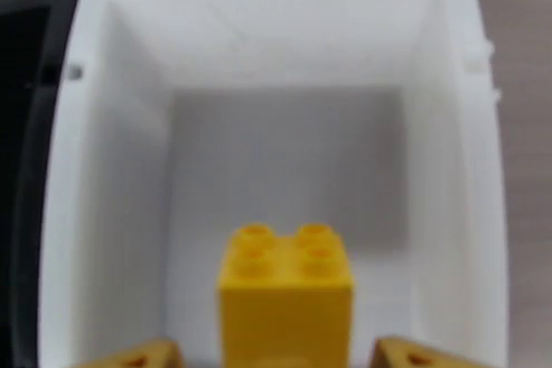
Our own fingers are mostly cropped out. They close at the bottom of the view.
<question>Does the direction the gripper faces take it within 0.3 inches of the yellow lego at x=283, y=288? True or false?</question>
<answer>False.</answer>
